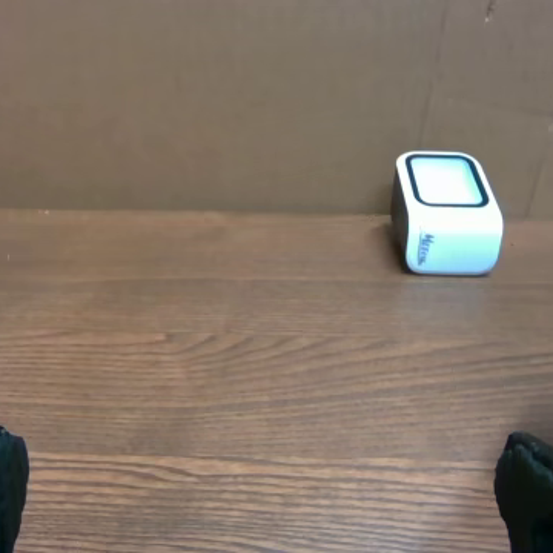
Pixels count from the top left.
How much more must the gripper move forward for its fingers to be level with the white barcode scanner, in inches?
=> About 14.9 in
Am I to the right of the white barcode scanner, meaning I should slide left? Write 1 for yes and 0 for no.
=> 0
